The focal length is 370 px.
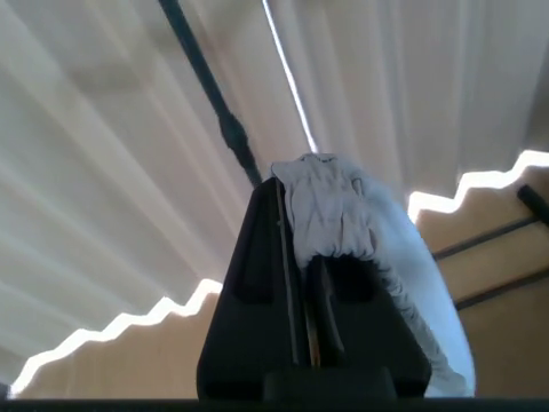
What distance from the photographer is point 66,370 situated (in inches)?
54.50

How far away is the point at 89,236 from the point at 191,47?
0.757m

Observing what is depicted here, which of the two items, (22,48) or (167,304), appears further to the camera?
(167,304)

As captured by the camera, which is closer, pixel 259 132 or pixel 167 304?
pixel 259 132

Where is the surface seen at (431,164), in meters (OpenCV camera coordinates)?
(0.466, -0.126, 1.133)

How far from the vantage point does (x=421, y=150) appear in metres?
1.083

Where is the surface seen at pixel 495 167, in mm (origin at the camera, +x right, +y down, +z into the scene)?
(703, -123, 1214)

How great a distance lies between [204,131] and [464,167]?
0.826 meters

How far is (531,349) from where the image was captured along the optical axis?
981 millimetres

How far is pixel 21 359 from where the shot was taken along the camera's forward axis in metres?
1.390

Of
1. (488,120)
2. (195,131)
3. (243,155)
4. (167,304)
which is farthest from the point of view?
(167,304)

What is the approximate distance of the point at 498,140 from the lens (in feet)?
3.712

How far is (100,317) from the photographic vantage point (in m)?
1.316

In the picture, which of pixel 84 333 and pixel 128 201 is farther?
pixel 84 333

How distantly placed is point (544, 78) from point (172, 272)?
1213 mm

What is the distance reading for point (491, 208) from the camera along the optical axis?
1234 mm

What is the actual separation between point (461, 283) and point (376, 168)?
16.87 inches

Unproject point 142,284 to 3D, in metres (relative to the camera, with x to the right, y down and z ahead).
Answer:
(-0.445, 0.261, 1.238)

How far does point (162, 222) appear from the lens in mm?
1056

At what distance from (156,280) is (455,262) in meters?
0.961

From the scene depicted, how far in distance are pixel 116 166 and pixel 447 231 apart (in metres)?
1.019

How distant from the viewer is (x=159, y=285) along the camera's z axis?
1.264 metres

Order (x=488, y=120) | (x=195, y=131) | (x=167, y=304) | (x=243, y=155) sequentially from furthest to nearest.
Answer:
1. (x=167, y=304)
2. (x=488, y=120)
3. (x=195, y=131)
4. (x=243, y=155)
